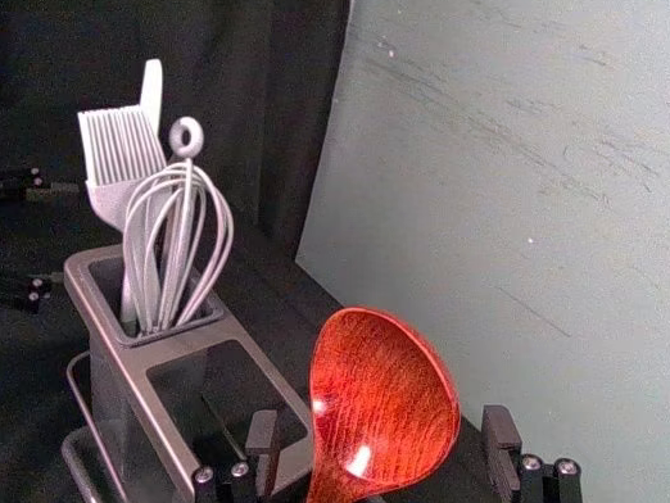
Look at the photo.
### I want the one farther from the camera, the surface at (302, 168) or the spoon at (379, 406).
the surface at (302, 168)

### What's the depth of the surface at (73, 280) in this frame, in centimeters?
approx. 24.9 cm

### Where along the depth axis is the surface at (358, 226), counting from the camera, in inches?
approx. 36.0 in

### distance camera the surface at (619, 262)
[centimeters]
approx. 60.9 cm

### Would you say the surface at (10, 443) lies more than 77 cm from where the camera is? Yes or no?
no

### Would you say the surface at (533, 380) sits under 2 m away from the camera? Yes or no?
yes

